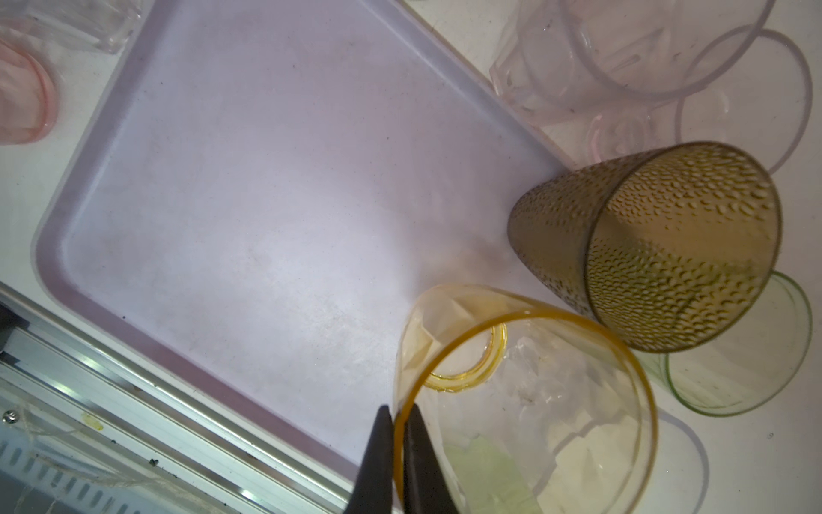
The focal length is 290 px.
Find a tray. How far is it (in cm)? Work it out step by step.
Pixel: (304, 170)
Edges: (208, 393), (430, 35)
Size in pixels = √((430 − 208)² + (393 − 35)²) = 421 px
Physical size ≈ 27.4 cm
Distance = focal length × physical size / size in pixels = 290 × 27.4 / 421 = 18.9 cm
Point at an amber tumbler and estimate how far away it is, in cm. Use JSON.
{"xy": [649, 236], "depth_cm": 15.6}
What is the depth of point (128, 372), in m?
0.217
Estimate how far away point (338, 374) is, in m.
0.221
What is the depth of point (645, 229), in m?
0.157
